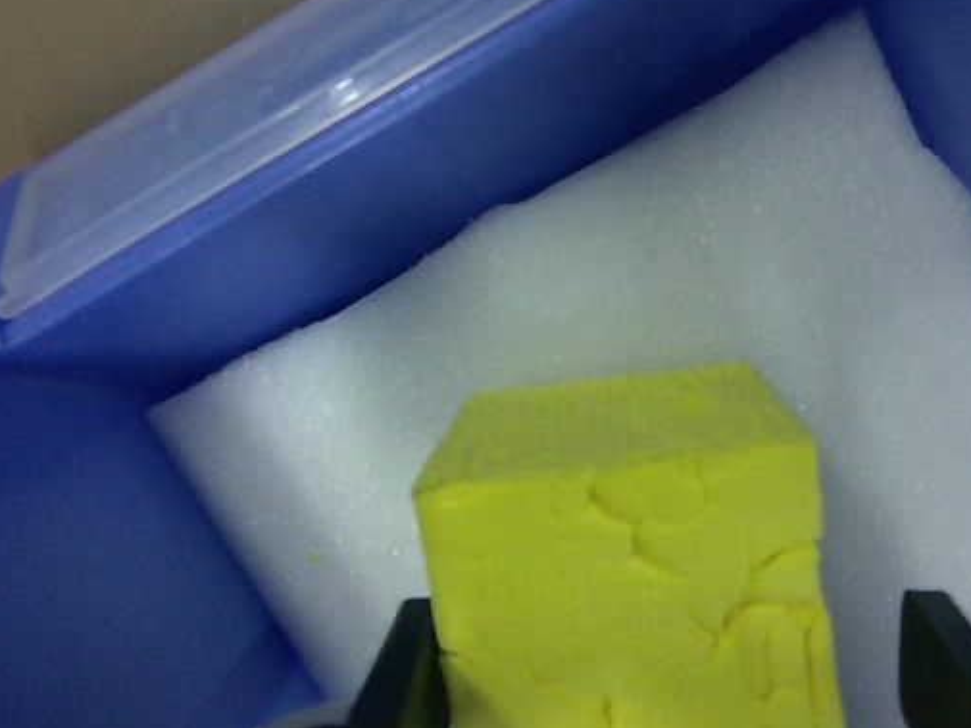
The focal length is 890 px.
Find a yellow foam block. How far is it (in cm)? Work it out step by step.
Pixel: (620, 529)
Endpoints: (436, 602), (818, 564)
Apparent size = √((818 - 436)² + (602 - 564)²) = 384 px
Actual size ≈ 5.6 cm
Distance = focal length · actual size / apparent size = 890 · 5.6 / 384 = 13.0 cm
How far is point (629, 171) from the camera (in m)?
0.19
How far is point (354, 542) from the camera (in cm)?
19.2
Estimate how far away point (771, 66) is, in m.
0.19
